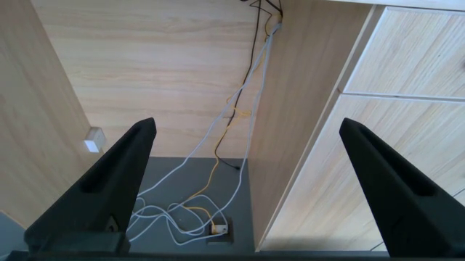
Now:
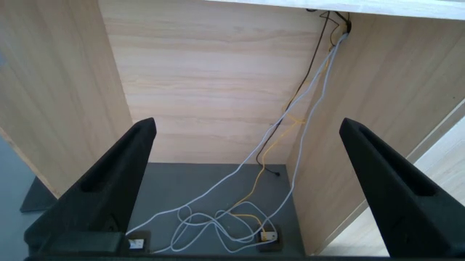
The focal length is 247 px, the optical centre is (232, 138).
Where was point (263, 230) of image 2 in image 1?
[212, 223]
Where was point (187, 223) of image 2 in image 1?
[139, 215]
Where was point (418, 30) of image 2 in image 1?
[315, 15]
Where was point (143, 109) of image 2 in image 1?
[93, 102]
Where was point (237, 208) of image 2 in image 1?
[191, 201]
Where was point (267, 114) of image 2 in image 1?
[218, 107]
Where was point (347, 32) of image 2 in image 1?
[280, 22]
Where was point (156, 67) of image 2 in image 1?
[98, 58]
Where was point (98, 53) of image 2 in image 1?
[27, 42]
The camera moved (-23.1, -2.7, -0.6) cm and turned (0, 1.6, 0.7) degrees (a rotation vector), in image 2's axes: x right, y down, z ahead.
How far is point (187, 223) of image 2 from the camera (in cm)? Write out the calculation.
In image 1: (139, 215)
Lens distortion: small
With the camera's turn undone = (139, 215) rotated by (0, -1.6, -0.7) degrees = (132, 217)
Disparity in x = 132 − 187 = -55 px
Pixels from centre = 132 − 232 = -100 px
Depth = (focal length × move right − pixels from centre × move ahead) / disparity = (247 × (-23.1) − (-100) × (-0.6)) / (-55) = (-5705.7 − 60) / (-55) = -5765.7 / (-55) = 104.8 cm
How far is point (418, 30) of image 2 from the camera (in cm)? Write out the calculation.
In image 1: (315, 15)
Lens distortion: small
With the camera's turn undone = (315, 15) rotated by (0, -1.6, -0.7) degrees = (306, 15)
Disparity in x = 306 − 418 = -112 px
Pixels from centre = 306 − 232 = 74 px
Depth = (focal length × move right − pixels from centre × move ahead) / disparity = (247 × (-23.1) − 74 × (-0.6)) / (-112) = (-5705.7 − (-44.4)) / (-112) = -5661.3 / (-112) = 50.5 cm
